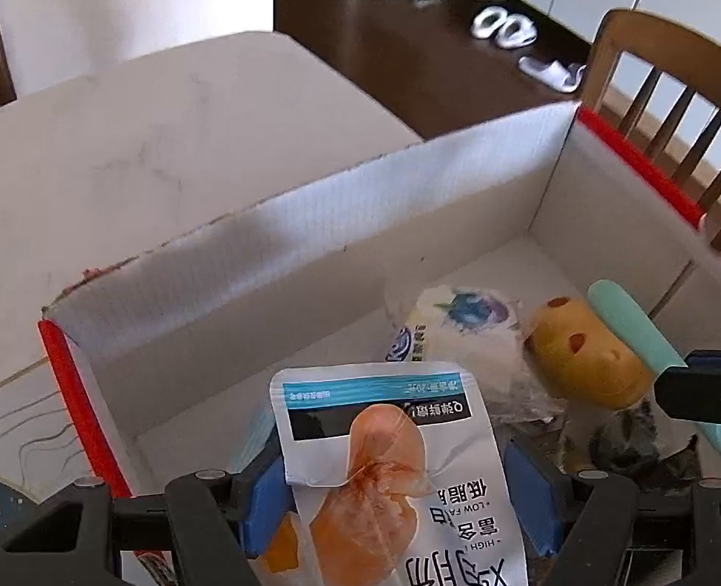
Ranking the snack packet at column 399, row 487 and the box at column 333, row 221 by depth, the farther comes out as the box.
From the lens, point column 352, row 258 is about 26.3 cm away.
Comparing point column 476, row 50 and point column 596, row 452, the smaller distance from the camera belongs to point column 596, row 452.
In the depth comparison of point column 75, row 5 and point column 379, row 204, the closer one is point column 379, row 204.
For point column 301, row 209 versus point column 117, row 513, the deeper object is point column 301, row 209.
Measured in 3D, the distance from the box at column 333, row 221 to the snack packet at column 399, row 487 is 12.8 cm.
